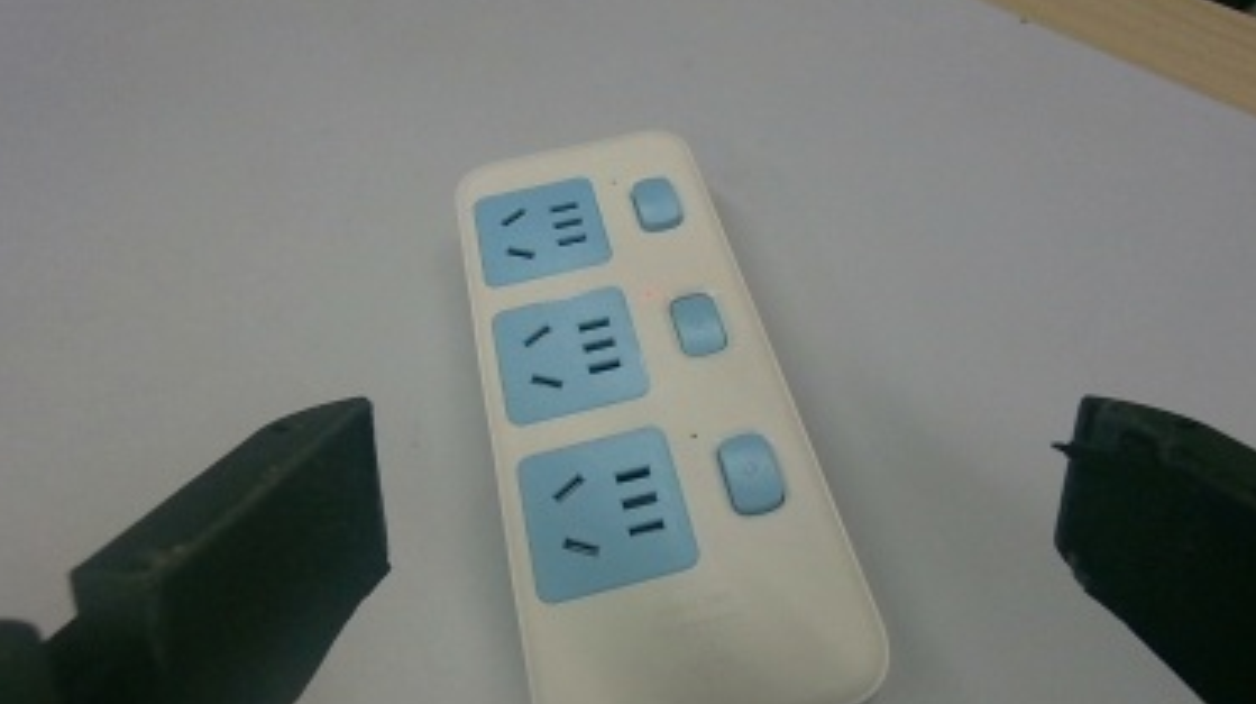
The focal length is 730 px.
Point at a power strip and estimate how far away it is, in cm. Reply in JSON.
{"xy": [651, 466], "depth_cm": 16.2}
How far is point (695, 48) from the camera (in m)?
0.288
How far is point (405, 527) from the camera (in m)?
0.188
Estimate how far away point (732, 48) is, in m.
0.287
